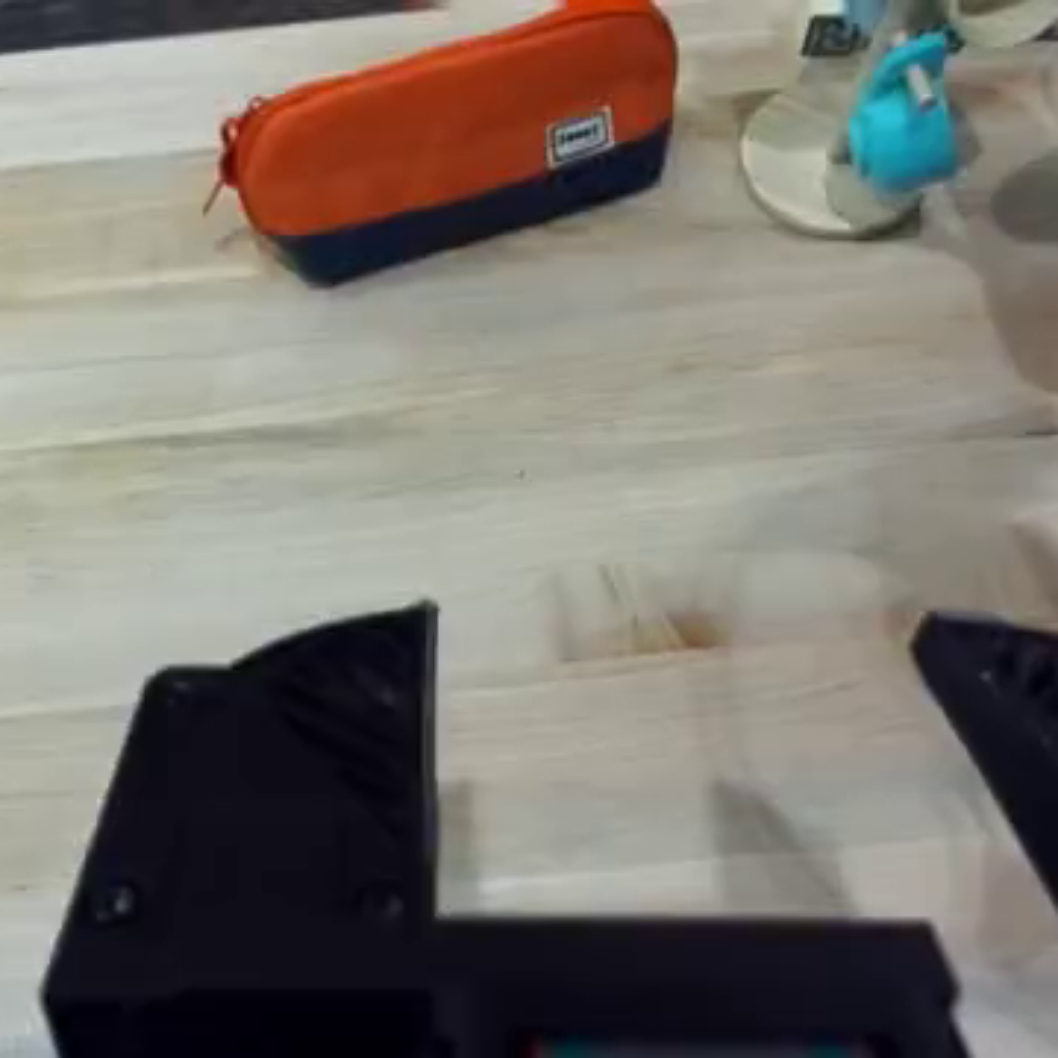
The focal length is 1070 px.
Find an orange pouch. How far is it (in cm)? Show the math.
Position in the image: (451, 133)
Edges: (242, 209), (676, 72)
Span in pixels = √((676 − 242)² + (209 − 72)²) = 455 px
True span ≈ 23.1 cm
Distance = focal length × true span / span in pixels = 1070 × 23.1 / 455 = 54.3 cm
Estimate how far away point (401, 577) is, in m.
0.512
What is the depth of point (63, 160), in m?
0.620
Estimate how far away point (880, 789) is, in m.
0.464
